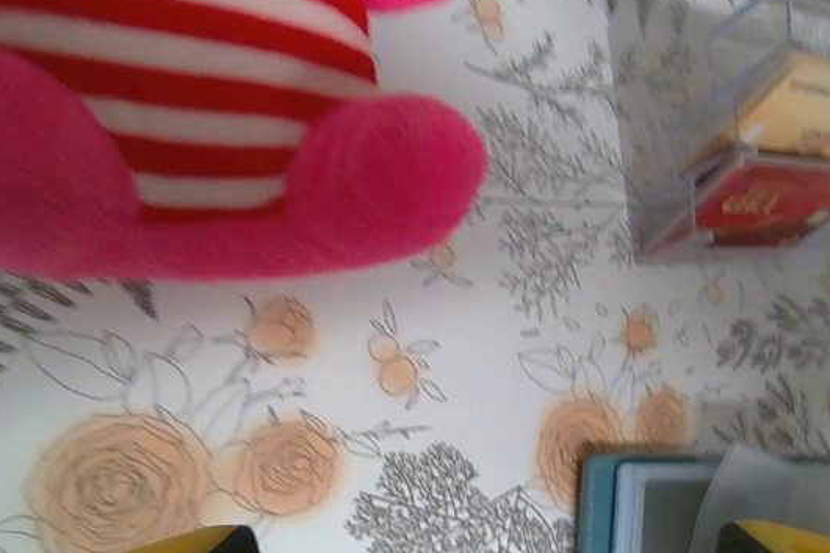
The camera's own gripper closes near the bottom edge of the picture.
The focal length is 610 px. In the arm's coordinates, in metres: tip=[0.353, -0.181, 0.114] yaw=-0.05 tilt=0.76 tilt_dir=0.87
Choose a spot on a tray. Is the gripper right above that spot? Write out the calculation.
Tray: at (780, 127)
Going straight down, the gripper lands at: (317, 485)
Gap right in the picture ≈ 0.145 m
Gap up in the picture ≈ 0.118 m
Picture right, in the arm's axes = (cos(yaw), sin(yaw)) = (cos(-0.05), sin(-0.05)) = (0.999, -0.050)
Picture up, in the arm's axes = (-sin(yaw), cos(yaw)) = (0.050, 0.999)
Move = gap right × picture right + gap up × picture up = 0.145 × (0.999, -0.050) + 0.118 × (0.050, 0.999) = (0.151, 0.111) m
Goal = tip + move = (0.353, -0.181) + (0.151, 0.111) = (0.504, -0.070) m
Distance to move = √(0.151² + 0.111²) = 0.187 m
Lined up (within 0.02 m)? 0.187 ≥ 0.02, so no
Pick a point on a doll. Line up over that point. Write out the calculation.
Doll: at (328, 185)
Going straight down, the gripper lands at: (317, 485)
Gap right in the picture ≈ -0.016 m
Gap up in the picture ≈ 0.067 m
Picture right, in the arm's axes = (cos(yaw), sin(yaw)) = (cos(-0.05), sin(-0.05)) = (0.999, -0.050)
Picture up, in the arm's axes = (-sin(yaw), cos(yaw)) = (0.050, 0.999)
Move = gap right × picture right + gap up × picture up = -0.016 × (0.999, -0.050) + 0.067 × (0.050, 0.999) = (-0.013, 0.068) m
Goal = tip + move = (0.353, -0.181) + (-0.013, 0.068) = (0.340, -0.113) m
Distance to move = √((-0.013)² + 0.068²) = 0.069 m
Lined up to begin with (within 0.02 m)? 0.069 ≥ 0.02, so no
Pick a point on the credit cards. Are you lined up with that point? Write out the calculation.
Credit cards: at (777, 201)
Going straight down, the gripper lands at: (317, 485)
Gap right in the picture ≈ 0.162 m
Gap up in the picture ≈ 0.098 m
Picture right, in the arm's axes = (cos(yaw), sin(yaw)) = (cos(-0.05), sin(-0.05)) = (0.999, -0.050)
Picture up, in the arm's axes = (-sin(yaw), cos(yaw)) = (0.050, 0.999)
Move = gap right × picture right + gap up × picture up = 0.162 × (0.999, -0.050) + 0.098 × (0.050, 0.999) = (0.167, 0.090) m
Goal = tip + move = (0.353, -0.181) + (0.167, 0.090) = (0.520, -0.091) m
Distance to move = √(0.167² + 0.090²) = 0.190 m
Lined up (within 0.02 m)? 0.190 ≥ 0.02, so no
